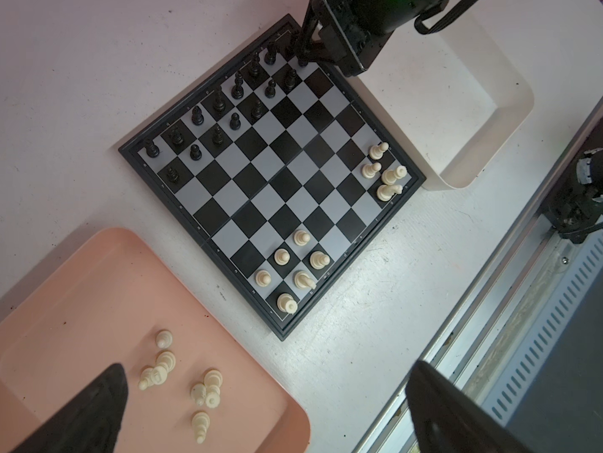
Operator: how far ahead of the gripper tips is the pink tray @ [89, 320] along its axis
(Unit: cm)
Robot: Moving straight along its axis, the tool tip reaches the level of the pink tray @ [89, 320] after 15.1 centimetres.
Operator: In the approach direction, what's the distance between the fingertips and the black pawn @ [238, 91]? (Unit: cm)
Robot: For the fingertips to be even with the black pawn @ [238, 91], the arm must advance 27.8 centimetres.
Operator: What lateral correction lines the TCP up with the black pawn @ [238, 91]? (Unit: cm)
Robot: The side-to-side move that centers the gripper on the black pawn @ [238, 91] is 2.4 centimetres left.
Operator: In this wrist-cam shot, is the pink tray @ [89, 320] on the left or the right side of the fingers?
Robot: The lateral correction needed for the pink tray @ [89, 320] is to the left.
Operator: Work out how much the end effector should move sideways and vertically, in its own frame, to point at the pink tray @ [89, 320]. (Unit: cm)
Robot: To center the pink tray @ [89, 320] on the tool axis, the gripper moves 17.1 centimetres left and 12.1 centimetres down.
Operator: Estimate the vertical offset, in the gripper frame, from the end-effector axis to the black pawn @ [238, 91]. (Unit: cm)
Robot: In the wrist view, the vertical jog that puts the tool tip in line with the black pawn @ [238, 91] is 6.8 centimetres up.
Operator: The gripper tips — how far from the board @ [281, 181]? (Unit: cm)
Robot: The board @ [281, 181] sits 23.7 centimetres from the gripper's fingertips.
